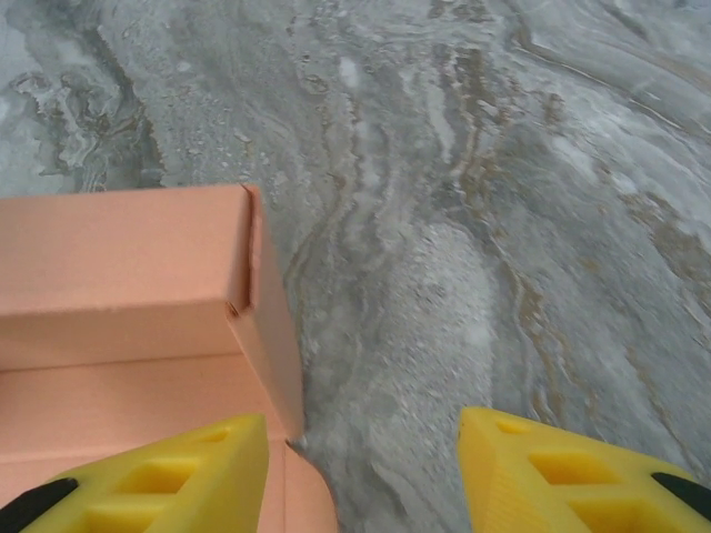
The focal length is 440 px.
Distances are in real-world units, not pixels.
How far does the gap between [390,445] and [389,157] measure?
16.0 cm

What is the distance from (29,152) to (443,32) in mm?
289

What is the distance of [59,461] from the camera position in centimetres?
17.2

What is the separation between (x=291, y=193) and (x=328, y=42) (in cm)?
14.2

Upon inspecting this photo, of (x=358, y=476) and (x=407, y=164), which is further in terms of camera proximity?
(x=407, y=164)

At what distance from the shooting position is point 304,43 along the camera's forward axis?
12.29 inches

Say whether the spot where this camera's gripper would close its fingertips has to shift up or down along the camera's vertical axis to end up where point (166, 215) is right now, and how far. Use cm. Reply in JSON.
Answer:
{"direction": "up", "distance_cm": 4.8}

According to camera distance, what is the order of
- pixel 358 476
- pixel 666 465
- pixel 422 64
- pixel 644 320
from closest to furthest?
pixel 666 465, pixel 358 476, pixel 644 320, pixel 422 64

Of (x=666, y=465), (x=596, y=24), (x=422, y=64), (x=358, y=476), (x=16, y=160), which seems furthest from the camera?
(x=596, y=24)

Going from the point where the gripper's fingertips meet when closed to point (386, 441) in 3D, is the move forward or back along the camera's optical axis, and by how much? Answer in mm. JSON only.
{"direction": "forward", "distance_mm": 85}

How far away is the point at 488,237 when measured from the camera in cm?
23.0

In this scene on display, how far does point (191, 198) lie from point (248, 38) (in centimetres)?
25.4

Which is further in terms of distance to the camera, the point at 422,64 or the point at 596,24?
the point at 596,24

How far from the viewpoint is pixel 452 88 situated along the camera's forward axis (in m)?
0.290

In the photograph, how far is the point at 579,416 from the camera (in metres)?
0.184

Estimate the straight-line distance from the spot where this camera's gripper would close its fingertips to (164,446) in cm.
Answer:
3.9

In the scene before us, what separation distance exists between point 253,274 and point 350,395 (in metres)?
0.103

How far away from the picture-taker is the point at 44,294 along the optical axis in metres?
0.092

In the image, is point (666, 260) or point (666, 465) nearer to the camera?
point (666, 465)

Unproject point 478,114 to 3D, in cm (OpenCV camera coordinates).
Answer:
(7.8, -9.8, 27.7)

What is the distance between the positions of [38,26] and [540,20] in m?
0.378

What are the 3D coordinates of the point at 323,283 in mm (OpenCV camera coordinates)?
(-16, 8, 215)

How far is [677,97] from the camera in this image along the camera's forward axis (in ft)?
0.947

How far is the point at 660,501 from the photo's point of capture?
0.184ft

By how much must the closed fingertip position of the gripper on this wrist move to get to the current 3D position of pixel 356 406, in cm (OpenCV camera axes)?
(-0.1, 2.4, 9.2)

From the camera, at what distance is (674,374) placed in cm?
19.4

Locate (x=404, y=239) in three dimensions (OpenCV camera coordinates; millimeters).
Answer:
(25, -15, 229)
